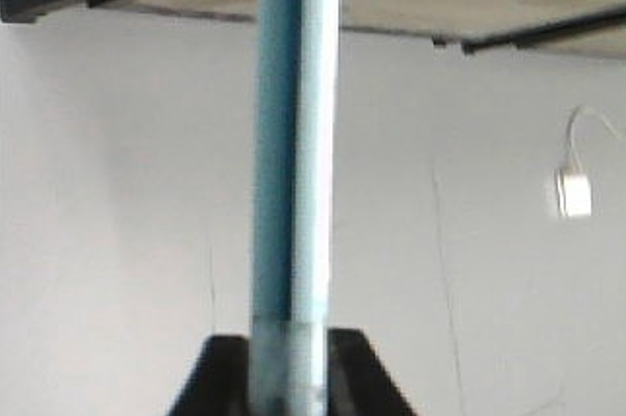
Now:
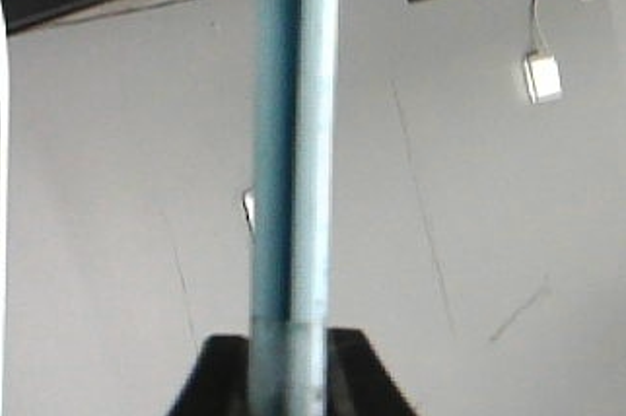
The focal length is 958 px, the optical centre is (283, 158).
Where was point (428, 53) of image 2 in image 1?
[469, 141]
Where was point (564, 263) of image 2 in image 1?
[581, 378]
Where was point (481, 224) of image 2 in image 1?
[502, 315]
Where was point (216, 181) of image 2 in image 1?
hidden
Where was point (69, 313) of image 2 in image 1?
[112, 283]
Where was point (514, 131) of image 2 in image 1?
[543, 236]
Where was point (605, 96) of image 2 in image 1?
out of view
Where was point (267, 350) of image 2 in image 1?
on the gripper
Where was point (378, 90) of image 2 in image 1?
[418, 161]
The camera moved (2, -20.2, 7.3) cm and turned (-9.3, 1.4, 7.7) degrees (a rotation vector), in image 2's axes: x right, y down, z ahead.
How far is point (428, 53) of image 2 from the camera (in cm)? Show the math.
Match in image 1: (469, 141)
Lens distortion: small
Without the rotation = (469, 141) rotated by (9.3, -1.4, -7.7) degrees = (433, -39)
Shift in y = -39 - 53 = -92 px
Pixels from centre = -39 - 158 = -197 px
Depth = (focal length * move down - pixels from centre * move ahead) / shift = (958 * (-20.2) - (-197) * 7.3) / (-92) = (-19351.6 - (-1438.1)) / (-92) = -17913.5 / (-92) = 194.7 cm
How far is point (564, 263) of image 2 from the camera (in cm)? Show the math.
Match in image 1: (581, 378)
Lens distortion: small
Without the rotation = (581, 378) rotated by (9.3, -1.4, -7.7) degrees = (566, 179)
Shift in y = 179 - 263 = -84 px
Pixels from centre = 179 - 158 = 21 px
Depth = (focal length * move down - pixels from centre * move ahead) / shift = (958 * (-20.2) - 21 * 7.3) / (-84) = (-19351.6 - 153.3) / (-84) = -19504.9 / (-84) = 232.2 cm
